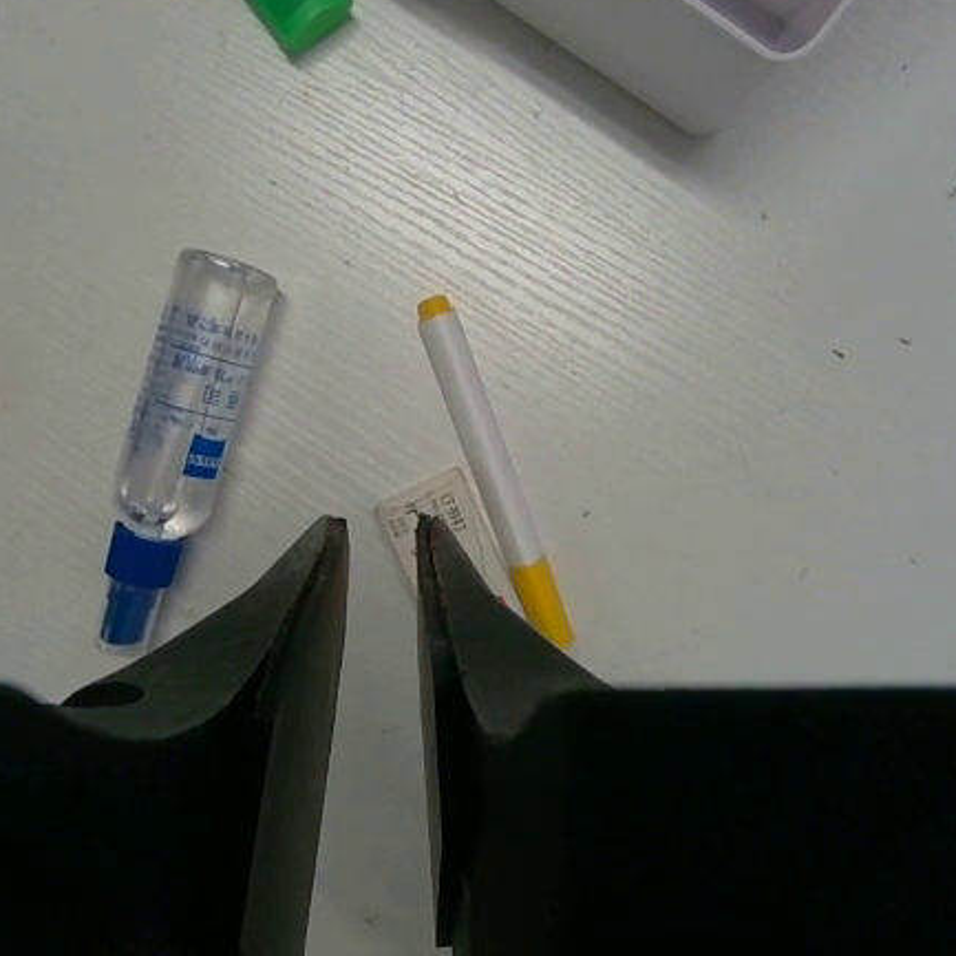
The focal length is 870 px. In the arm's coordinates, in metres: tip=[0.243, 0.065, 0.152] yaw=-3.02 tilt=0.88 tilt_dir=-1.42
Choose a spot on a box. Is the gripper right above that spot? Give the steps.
Box: at (661, 34)
Spot straight below the gripper: (415, 486)
Gap right in the image ~ 0.069 m
Gap up in the image ~ 0.129 m
Image right, in the arm's axes = (cos(yaw), sin(yaw)) = (cos(-3.02), sin(-3.02)) = (-0.993, -0.121)
Image up, in the arm's axes = (-sin(yaw), cos(yaw)) = (0.121, -0.993)
Move = gap right * image right + gap up * image up = 0.069 * (-0.993, -0.121) + 0.129 * (0.121, -0.993) = (-0.053, -0.136) m
Goal = tip + move = (0.243, 0.065) + (-0.053, -0.136) = (0.190, -0.071) m
Length of the move = sqrt((-0.053)**2 + (-0.136)**2) = 0.146 m
Lined up (within 0.02 m)? 0.146 >= 0.02, so no
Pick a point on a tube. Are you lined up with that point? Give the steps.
Tube: at (193, 394)
Spot straight below the gripper: (415, 486)
Gap right in the image ~ -0.068 m
Gap up in the image ~ 0.028 m
Image right, in the arm's axes = (cos(yaw), sin(yaw)) = (cos(-3.02), sin(-3.02)) = (-0.993, -0.121)
Image up, in the arm's axes = (-sin(yaw), cos(yaw)) = (0.121, -0.993)
Move = gap right * image right + gap up * image up = -0.068 * (-0.993, -0.121) + 0.028 * (0.121, -0.993) = (0.071, -0.020) m
Goal = tip + move = (0.243, 0.065) + (0.071, -0.020) = (0.314, 0.045) m
Length of the move = sqrt(0.071**2 + (-0.020)**2) = 0.074 m
Lined up (within 0.02 m)? 0.074 >= 0.02, so no
